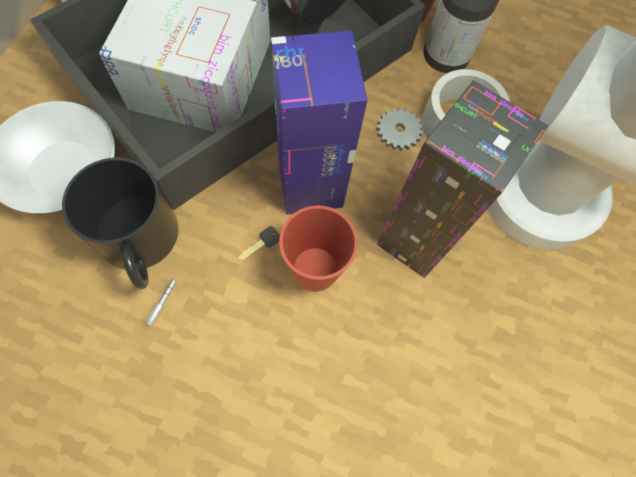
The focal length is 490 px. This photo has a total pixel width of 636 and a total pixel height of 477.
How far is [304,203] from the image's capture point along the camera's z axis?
55.0 cm

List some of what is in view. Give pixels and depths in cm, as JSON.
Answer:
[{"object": "gear", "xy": [395, 136], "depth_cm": 60.7}, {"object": "key", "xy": [265, 240], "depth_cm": 55.6}, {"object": "cup", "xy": [318, 246], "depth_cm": 55.1}, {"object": "bowl", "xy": [48, 153], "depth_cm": 58.1}]

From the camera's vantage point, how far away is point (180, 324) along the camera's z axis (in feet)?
1.71

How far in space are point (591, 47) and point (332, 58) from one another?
0.23 metres

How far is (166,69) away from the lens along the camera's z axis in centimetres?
51.2

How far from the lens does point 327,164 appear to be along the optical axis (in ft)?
1.55

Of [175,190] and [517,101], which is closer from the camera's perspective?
[175,190]

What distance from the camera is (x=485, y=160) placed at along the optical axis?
35.3cm

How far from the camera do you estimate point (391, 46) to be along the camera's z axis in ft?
2.02

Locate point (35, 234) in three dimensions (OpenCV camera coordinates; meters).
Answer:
(-0.316, -0.004, 0.550)

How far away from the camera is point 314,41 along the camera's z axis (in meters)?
0.40

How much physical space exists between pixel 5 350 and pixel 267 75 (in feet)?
1.43

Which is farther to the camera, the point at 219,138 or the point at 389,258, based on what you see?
the point at 389,258

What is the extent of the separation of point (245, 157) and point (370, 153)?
0.15 meters

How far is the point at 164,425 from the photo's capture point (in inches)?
19.18

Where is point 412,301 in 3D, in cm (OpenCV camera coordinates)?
(10.4, 7.0, 54.2)

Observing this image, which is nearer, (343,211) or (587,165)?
(587,165)

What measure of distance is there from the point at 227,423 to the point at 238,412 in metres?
0.01
